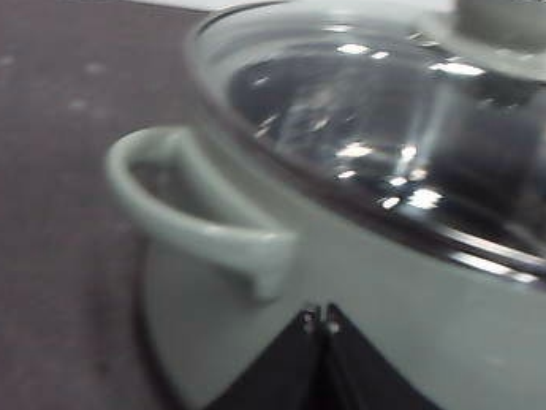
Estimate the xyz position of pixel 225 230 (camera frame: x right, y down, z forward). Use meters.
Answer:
(-0.014, 0.007, 0.207)

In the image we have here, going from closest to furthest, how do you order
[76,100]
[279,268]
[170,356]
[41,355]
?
[279,268] < [170,356] < [41,355] < [76,100]

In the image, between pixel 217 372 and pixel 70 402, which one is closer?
pixel 217 372

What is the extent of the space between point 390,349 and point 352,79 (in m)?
0.144

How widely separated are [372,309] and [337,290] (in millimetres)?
12

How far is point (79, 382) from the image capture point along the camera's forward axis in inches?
11.97

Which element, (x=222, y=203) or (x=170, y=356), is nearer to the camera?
(x=222, y=203)

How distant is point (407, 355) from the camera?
0.208 metres

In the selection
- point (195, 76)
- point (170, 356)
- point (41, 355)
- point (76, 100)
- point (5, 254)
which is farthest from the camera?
point (76, 100)

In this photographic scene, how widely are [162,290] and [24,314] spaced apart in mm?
84

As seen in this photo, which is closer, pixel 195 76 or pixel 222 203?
pixel 222 203

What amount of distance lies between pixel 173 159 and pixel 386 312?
3.73 inches

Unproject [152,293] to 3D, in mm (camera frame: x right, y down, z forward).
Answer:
(-49, 36, 297)

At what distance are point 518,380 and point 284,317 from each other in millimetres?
72

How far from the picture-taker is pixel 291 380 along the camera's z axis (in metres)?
0.100

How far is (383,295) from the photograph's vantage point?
0.204 m

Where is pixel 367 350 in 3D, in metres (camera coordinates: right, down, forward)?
(0.015, 0.022, 0.110)

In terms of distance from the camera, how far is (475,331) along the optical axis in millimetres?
198

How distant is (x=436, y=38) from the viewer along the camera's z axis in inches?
10.49

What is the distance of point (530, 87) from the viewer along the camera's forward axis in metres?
0.268

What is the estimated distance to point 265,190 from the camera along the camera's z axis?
8.53 inches

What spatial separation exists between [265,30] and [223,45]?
29 mm

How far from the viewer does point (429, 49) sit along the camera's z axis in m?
0.270
